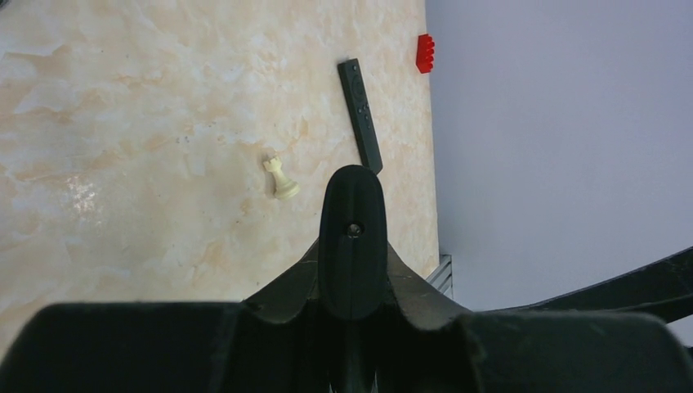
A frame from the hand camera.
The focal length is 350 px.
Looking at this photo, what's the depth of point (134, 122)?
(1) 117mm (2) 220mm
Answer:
2
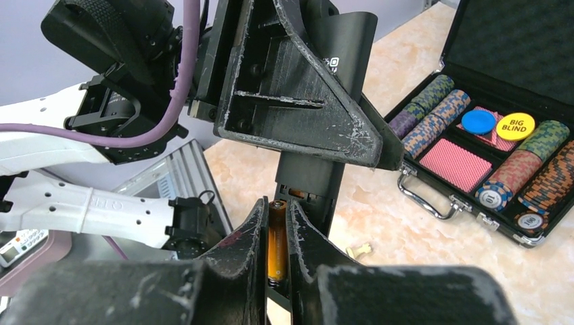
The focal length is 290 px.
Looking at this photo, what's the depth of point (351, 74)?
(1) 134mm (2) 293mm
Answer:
1
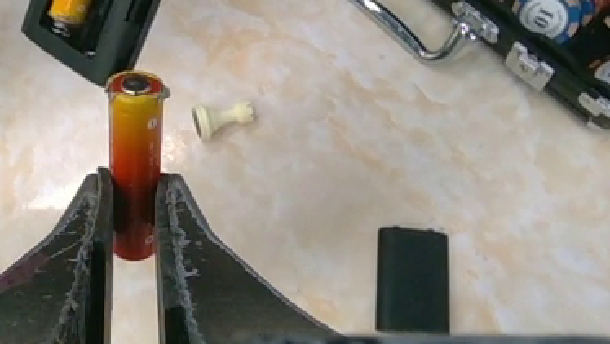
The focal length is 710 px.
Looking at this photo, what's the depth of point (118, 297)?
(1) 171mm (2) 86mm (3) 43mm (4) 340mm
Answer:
2
